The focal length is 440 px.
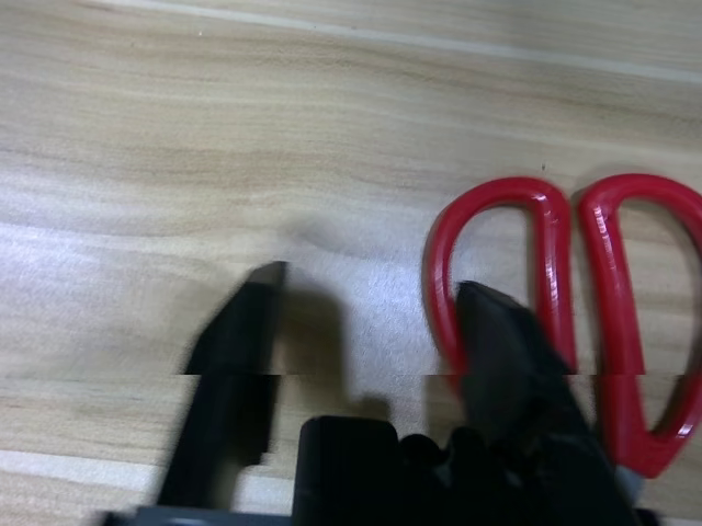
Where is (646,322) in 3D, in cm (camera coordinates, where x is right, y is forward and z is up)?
(8.8, 12.5, -1.7)

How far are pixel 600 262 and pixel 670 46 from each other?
7.9cm

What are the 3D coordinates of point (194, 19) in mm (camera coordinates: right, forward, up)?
(-51, 145, 83)

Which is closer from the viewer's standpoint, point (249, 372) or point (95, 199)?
point (249, 372)

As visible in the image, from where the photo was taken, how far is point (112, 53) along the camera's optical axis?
144mm

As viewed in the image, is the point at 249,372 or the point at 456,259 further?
the point at 456,259

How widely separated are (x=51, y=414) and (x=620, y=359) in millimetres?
163

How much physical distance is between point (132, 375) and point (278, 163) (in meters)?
0.077

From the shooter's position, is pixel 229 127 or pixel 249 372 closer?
pixel 249 372

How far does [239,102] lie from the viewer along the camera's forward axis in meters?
0.139

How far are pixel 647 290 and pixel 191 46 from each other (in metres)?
0.163

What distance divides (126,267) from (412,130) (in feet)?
0.321

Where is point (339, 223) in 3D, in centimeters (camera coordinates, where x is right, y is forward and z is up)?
(-0.2, 13.2, 1.3)

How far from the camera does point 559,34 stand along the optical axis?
5.51 inches

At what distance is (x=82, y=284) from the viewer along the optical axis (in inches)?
5.18

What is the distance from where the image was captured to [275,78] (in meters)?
0.140

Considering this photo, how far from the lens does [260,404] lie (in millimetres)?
84

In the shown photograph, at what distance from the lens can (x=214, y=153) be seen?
0.137 metres

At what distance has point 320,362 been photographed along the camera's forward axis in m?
0.126

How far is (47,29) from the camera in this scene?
14.6 cm
